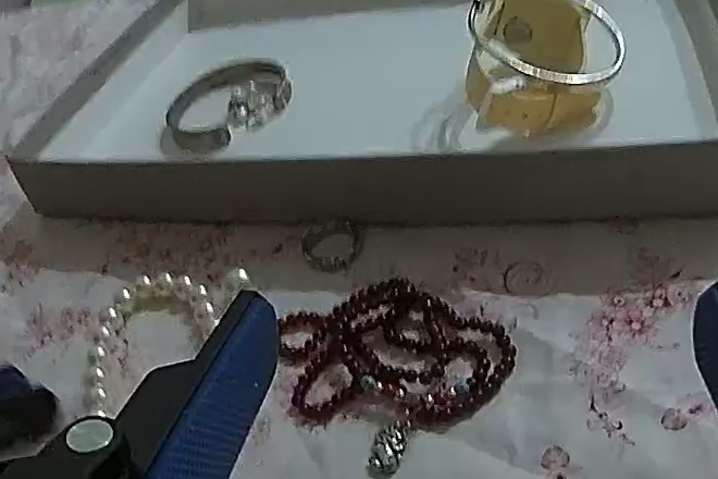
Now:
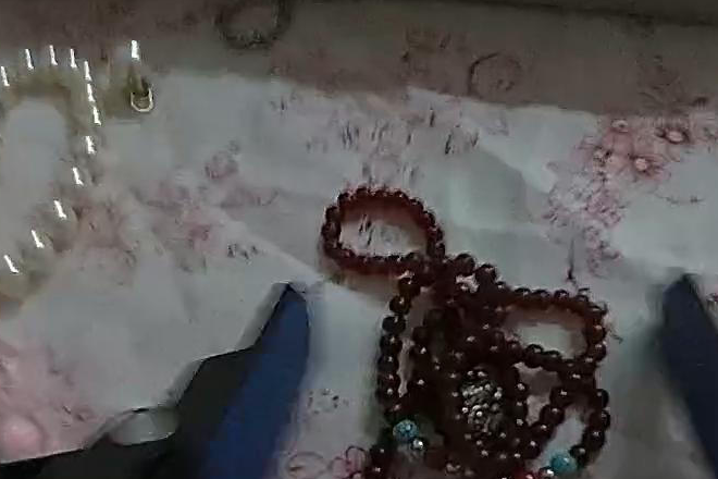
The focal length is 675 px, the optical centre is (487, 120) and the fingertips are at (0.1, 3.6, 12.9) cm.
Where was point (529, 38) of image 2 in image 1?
[545, 246]
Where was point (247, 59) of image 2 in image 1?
[332, 277]
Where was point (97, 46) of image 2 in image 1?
[202, 268]
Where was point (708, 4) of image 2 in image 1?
[676, 203]
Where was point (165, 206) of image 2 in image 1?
[286, 388]
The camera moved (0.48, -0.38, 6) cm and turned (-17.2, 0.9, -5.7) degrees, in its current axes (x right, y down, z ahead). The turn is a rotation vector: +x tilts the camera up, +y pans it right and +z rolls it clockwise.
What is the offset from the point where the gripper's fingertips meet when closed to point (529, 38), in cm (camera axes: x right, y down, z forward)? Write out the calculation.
Same point in image 1: (545, 246)
Lens distortion: small
Without the rotation = (545, 246) rotated by (17.2, -0.9, 5.7) degrees = (531, 46)
Disparity in y = 46 − 38 = 8 px, too small to triangulate
Depth by eye ≈ 16.9 cm
Right of the camera = (x − centre x) × depth / focal length = (529 − 487) × 16.9 / 675 = 1.1 cm
Down from the camera = (y − centre y) × depth / focal length = (38 − 120) × 16.9 / 675 = -2.1 cm
From the fingertips = (right, down, depth) − fingertips = (1.1, -2.1, 16.9) − (0.1, 3.6, 12.9) = (1.0, -5.7, 4.0) cm
Between the fingers? no
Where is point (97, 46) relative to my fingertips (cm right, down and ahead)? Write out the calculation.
Same point in image 1: (202, 268)
Lens distortion: too large to triangulate
Depth by eye ≈ 17.8 cm
Right of the camera ≈ -11.8 cm
Down from the camera ≈ -2.2 cm
From the fingertips = (right, down, depth) − fingertips = (-11.8, -2.2, 17.8) − (0.1, 3.6, 12.9) = (-11.9, -5.8, 4.9) cm
Between the fingers? no
